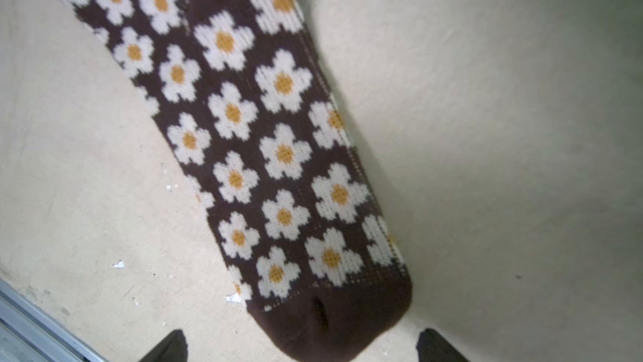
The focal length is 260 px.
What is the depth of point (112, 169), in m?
0.143
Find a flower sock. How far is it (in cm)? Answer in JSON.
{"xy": [208, 40], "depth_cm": 10.4}
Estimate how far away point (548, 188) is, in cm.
8.6
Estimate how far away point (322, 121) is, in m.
0.099
